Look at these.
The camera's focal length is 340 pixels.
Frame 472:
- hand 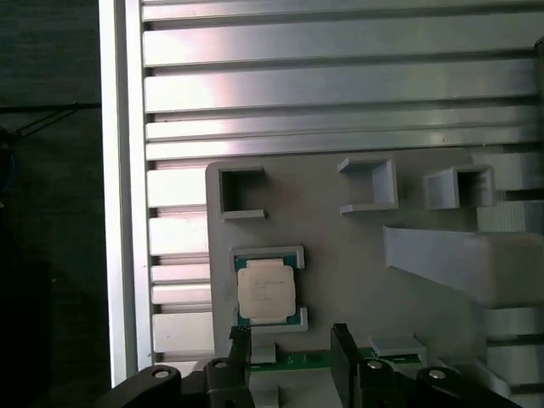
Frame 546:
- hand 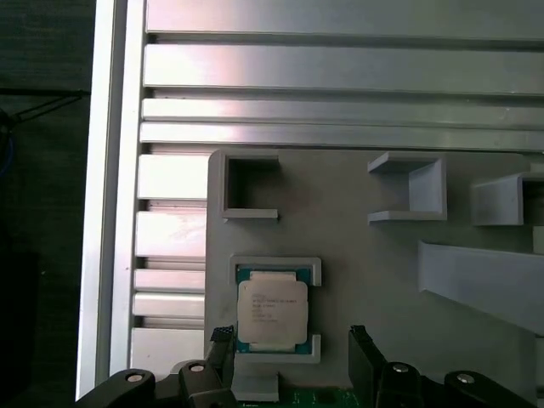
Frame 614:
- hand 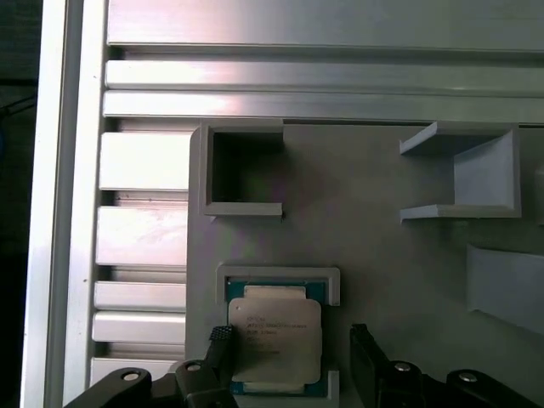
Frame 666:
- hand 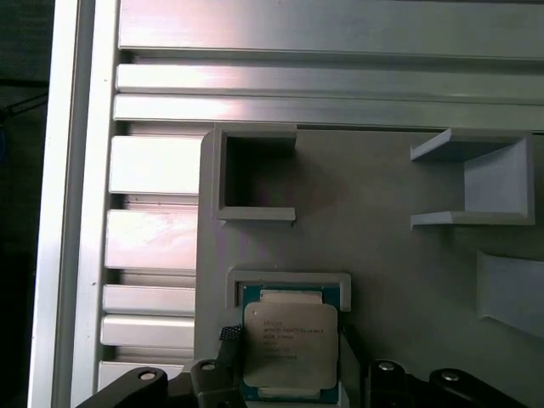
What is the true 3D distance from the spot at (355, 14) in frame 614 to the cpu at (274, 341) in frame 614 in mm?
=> 175
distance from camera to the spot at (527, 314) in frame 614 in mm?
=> 131
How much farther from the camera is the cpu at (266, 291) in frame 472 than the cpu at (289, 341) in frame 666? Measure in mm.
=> 106
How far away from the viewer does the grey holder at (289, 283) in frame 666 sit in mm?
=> 157
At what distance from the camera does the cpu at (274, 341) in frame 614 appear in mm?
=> 153
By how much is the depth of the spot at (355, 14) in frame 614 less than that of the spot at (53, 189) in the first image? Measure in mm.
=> 955
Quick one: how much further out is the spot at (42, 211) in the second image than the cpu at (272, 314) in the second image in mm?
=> 881
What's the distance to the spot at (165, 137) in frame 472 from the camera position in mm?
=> 284
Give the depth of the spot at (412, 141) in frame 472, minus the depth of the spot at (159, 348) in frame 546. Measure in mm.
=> 51
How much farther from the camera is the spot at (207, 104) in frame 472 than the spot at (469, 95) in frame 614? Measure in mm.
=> 103
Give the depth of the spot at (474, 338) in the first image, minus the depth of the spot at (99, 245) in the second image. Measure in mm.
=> 36
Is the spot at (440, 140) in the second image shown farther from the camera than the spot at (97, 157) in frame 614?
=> Yes
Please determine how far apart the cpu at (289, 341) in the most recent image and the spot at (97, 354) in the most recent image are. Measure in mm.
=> 105
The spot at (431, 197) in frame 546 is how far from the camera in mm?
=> 195
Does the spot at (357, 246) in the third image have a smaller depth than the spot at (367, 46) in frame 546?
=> Yes
